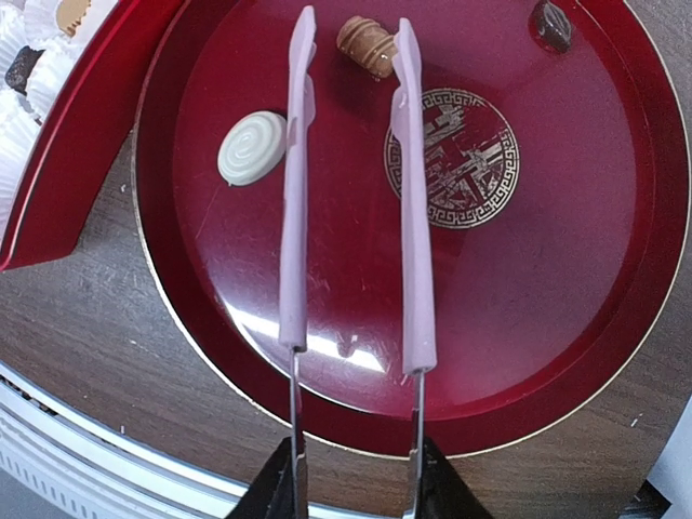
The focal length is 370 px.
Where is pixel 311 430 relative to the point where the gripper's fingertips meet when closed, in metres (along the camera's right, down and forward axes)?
(-0.021, 0.029, 0.070)

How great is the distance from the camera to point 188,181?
167 mm

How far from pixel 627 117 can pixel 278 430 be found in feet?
0.92

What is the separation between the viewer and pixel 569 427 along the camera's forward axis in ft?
0.64

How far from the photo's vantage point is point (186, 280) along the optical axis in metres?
0.16

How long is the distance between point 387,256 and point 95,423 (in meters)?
0.22

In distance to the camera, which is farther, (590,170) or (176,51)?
(590,170)

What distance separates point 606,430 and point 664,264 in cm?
12.6

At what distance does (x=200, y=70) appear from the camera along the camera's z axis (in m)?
0.16

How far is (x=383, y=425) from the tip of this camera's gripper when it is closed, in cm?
9.6

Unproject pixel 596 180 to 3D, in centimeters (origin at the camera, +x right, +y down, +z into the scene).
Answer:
(13.8, -4.3, 17.3)

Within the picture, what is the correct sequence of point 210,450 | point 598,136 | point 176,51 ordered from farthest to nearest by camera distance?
point 210,450 > point 598,136 > point 176,51

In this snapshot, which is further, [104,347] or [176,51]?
[104,347]

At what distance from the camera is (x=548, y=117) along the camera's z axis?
16.8 cm

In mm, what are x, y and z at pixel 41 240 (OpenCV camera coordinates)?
(-157, -8, 139)

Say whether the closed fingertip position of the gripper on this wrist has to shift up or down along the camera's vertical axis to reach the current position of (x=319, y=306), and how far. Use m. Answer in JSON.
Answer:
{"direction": "up", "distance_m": 0.030}

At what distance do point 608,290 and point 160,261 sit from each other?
0.24 m

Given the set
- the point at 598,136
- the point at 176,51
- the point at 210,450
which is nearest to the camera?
the point at 176,51

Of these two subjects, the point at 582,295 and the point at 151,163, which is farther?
the point at 582,295

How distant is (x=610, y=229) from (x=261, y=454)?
244 mm

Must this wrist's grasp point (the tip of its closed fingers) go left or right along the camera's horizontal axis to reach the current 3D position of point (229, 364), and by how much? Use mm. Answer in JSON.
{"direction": "left", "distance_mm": 59}

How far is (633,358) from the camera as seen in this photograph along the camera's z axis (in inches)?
7.54

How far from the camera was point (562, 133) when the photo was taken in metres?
0.17

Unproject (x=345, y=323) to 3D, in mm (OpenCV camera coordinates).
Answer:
(-3, 33, 179)

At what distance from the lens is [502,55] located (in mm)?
163

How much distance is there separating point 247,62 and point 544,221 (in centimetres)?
17.3

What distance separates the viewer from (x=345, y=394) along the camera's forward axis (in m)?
0.18
